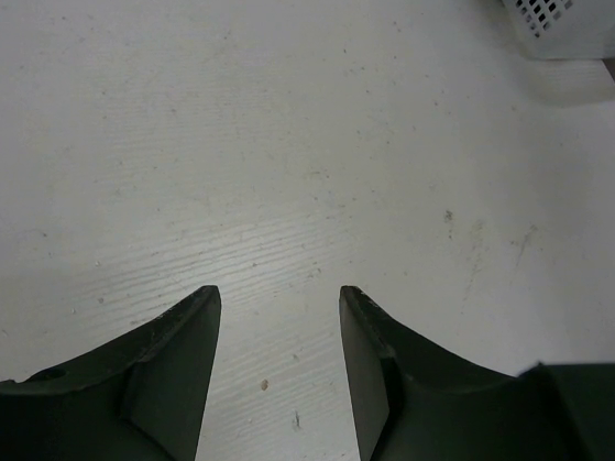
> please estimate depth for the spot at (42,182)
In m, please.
Roughly 0.223m.
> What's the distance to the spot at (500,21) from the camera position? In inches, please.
Depth: 19.2in.
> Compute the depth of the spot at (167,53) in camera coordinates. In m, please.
Approximately 0.286m.
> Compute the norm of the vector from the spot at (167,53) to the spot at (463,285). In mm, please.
About 268mm, straight-line.
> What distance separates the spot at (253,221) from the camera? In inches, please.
Approximately 10.6in.
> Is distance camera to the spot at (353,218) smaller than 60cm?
yes
